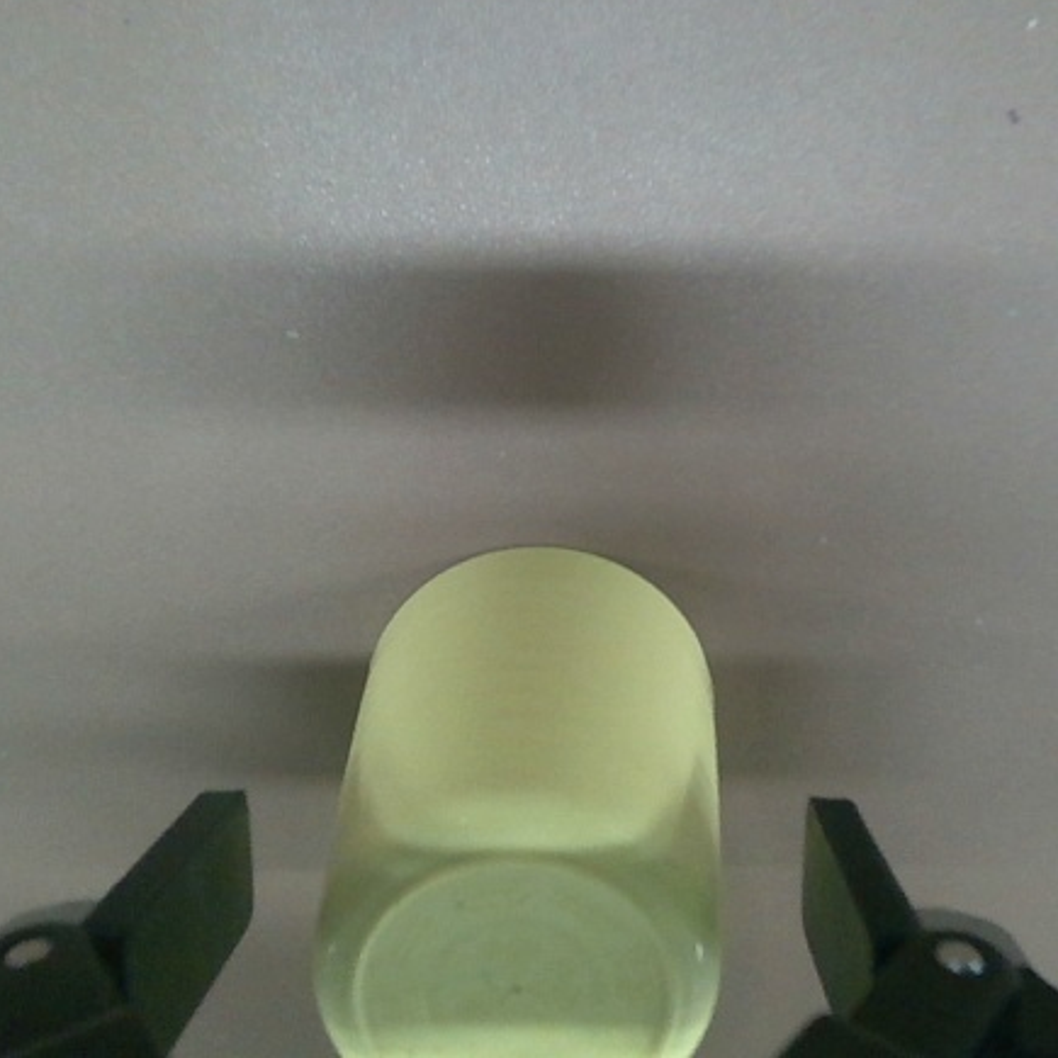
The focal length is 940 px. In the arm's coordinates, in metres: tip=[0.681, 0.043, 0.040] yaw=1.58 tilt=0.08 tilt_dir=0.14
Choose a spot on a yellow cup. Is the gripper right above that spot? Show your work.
Yellow cup: at (521, 828)
Spot straight below the gripper: (537, 820)
Offset right in the image ≈ 0.000 m
Offset up in the image ≈ 0.022 m
Image right, in the arm's axes = (cos(yaw), sin(yaw)) = (cos(1.58), sin(1.58)) = (-0.009, 1.000)
Image up, in the arm's axes = (-sin(yaw), cos(yaw)) = (-1.000, -0.009)
Move = offset right · image right + offset up · image up = 0.000 · (-0.009, 1.000) + 0.022 · (-1.000, -0.009) = (-0.022, 0.000) m
New position = tip + move = (0.681, 0.043) + (-0.022, 0.000) = (0.659, 0.043) m
Length of the move = √((-0.022)² + 0.000²) = 0.022 m
Lined up (within 0.02 m)? 0.022 ≥ 0.02, so no
